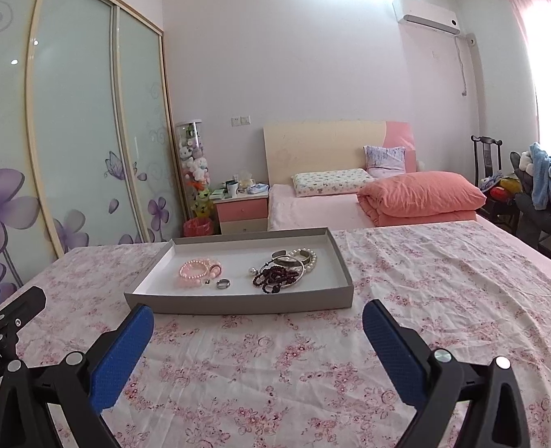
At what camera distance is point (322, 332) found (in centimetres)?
27.3

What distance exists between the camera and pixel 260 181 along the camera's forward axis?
238.8 cm

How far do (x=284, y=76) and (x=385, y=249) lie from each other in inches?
84.70

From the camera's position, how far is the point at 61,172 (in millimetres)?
877

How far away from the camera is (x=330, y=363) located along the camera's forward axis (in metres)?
0.227

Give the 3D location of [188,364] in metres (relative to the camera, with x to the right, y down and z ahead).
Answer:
(-0.094, 0.155, 0.234)

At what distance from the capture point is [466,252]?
38.5cm

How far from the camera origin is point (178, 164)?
2327 mm

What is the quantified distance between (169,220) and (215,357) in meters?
2.046

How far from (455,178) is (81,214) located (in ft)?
6.798

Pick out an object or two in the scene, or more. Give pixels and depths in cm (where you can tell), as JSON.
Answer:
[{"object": "pink bead bracelet", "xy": [198, 270]}, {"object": "silver ring", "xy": [223, 284]}, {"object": "pink floral cloth", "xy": [280, 374], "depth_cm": 22.0}, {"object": "dark bead bracelet", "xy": [273, 278]}, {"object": "pearl strand", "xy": [312, 259]}, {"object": "shallow grey tray", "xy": [239, 302], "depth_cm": 30.4}]

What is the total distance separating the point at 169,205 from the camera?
6.958 ft

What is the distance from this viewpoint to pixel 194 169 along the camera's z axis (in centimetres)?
213.9

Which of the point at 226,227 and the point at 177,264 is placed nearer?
the point at 177,264

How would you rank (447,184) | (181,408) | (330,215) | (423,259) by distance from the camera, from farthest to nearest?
(330,215)
(447,184)
(423,259)
(181,408)

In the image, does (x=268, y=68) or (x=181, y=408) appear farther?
(x=268, y=68)

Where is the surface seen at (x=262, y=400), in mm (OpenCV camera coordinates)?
(-10, 163, 192)

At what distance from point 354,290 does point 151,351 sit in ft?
0.935
